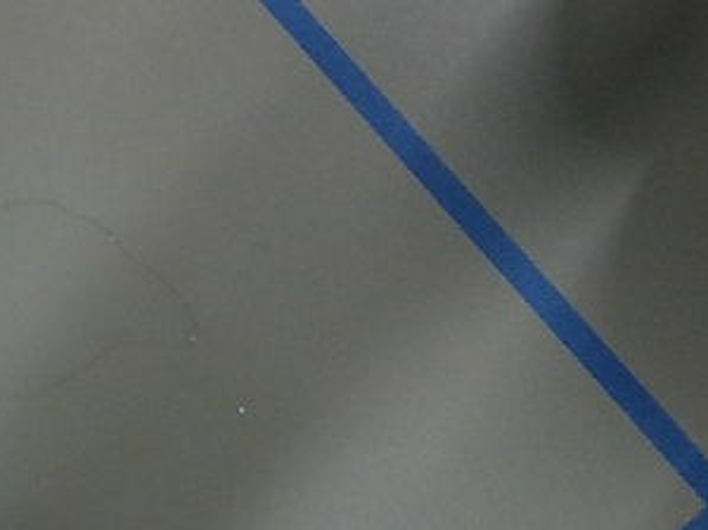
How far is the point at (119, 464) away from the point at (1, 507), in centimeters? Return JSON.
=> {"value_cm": 4.1}
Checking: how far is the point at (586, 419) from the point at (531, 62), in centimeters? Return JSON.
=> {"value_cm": 11.7}
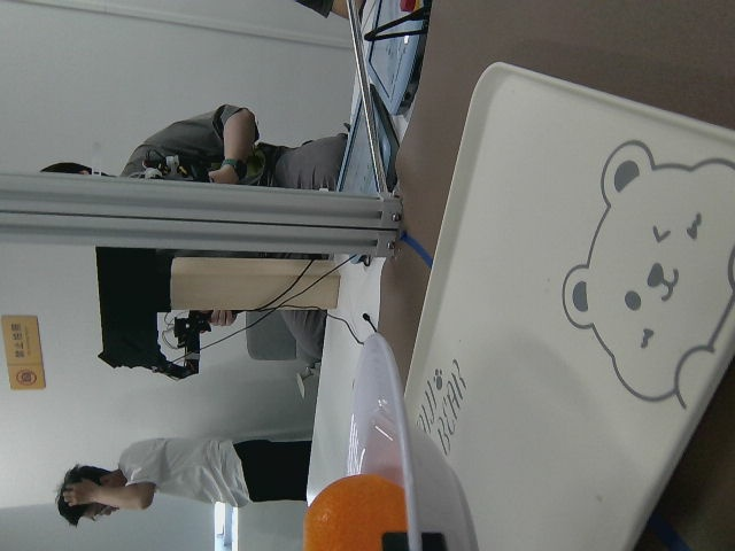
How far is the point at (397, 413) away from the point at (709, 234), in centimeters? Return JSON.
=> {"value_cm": 15.3}
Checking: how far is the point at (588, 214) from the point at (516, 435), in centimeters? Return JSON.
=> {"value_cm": 16.0}
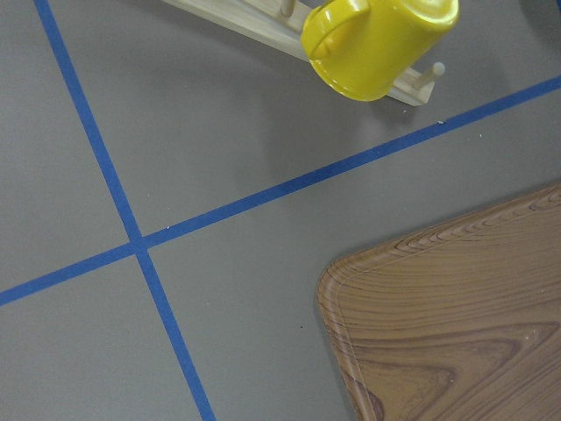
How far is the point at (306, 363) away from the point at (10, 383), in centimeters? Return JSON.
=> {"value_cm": 23.5}
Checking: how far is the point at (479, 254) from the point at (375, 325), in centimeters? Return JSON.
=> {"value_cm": 10.2}
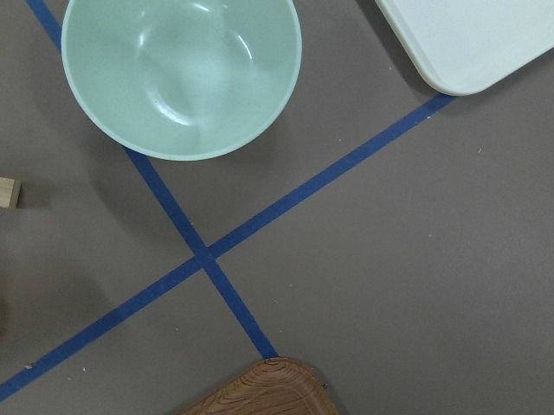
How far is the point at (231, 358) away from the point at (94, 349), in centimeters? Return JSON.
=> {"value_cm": 9.2}
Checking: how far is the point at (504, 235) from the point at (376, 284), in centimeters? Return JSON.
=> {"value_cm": 10.2}
